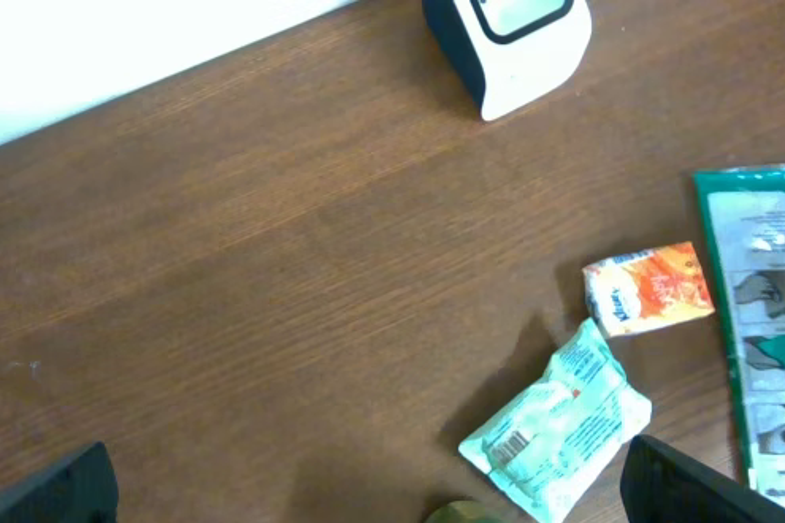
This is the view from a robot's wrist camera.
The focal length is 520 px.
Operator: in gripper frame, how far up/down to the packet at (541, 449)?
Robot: 17.4 cm down
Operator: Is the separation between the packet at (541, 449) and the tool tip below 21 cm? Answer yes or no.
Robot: no
